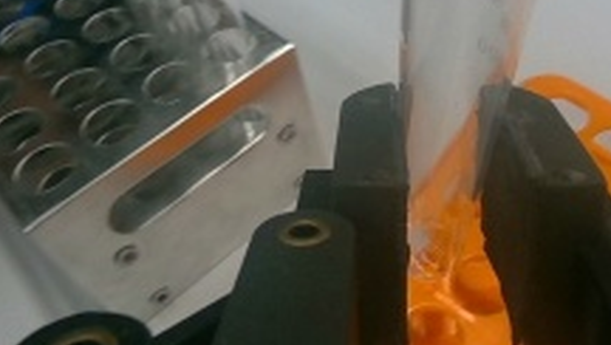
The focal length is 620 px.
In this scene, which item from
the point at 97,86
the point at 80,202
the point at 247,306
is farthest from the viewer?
the point at 97,86

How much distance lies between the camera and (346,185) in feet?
0.256

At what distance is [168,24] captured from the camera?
0.768 feet

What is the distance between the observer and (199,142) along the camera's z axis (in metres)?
0.226

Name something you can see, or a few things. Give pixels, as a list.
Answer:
- glass test tube (465, 43)

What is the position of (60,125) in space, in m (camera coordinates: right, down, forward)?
(-0.078, -0.015, 0.212)

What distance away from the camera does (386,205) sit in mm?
78

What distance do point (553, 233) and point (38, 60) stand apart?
209mm

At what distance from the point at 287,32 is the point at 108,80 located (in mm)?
133

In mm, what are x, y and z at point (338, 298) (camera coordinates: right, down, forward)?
(4, 13, 63)

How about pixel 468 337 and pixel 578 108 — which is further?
pixel 578 108

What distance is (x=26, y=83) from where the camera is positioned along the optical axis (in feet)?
0.748

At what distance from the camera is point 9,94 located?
22.7 centimetres

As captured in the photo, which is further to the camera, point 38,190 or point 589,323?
point 38,190

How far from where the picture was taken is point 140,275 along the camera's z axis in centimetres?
22.9

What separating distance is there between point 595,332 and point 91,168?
161 mm

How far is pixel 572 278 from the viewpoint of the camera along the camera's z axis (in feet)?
0.250

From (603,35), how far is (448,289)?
0.183 meters
